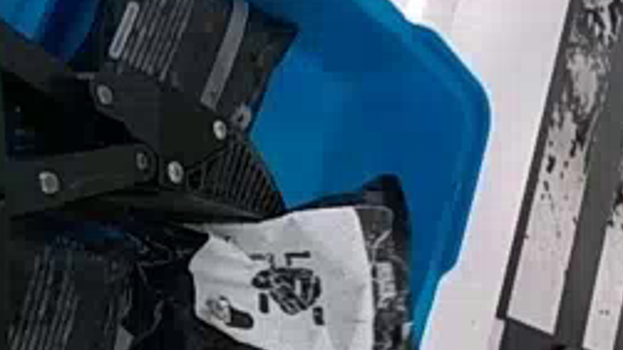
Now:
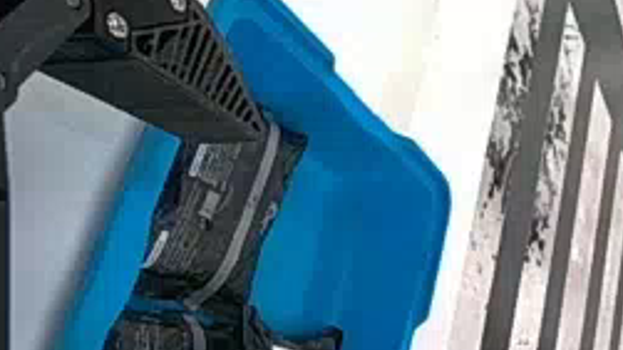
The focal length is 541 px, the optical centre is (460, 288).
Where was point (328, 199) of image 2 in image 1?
[335, 113]
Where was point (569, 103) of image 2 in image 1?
out of view
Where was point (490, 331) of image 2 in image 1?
[568, 299]
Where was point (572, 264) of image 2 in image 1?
out of view
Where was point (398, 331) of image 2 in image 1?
[417, 277]
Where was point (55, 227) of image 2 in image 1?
out of view
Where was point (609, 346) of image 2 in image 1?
out of view
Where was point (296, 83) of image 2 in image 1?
out of view
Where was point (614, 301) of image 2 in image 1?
out of view
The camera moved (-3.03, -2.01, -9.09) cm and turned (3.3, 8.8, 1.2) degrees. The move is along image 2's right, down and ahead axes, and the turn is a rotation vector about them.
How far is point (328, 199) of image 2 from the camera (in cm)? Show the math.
In image 1: (335, 113)
Lens distortion: small
Corrected for the turn = (335, 113) rotated by (-3.3, -8.8, -1.2) degrees = (243, 143)
Disparity in x = 243 - 328 = -85 px
Pixels from centre = 243 - 460 = -217 px
Depth = (focal length * move right - pixels from centre * move ahead) / disparity = (541 * (-3.03) - (-217) * (-9.09)) / (-85) = (-1639.23 - 1972.53) / (-85) = -3611.76 / (-85) = 42.5 cm
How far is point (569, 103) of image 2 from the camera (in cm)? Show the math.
In image 1: out of view, so can't triangulate
Depth: about 334.6 cm
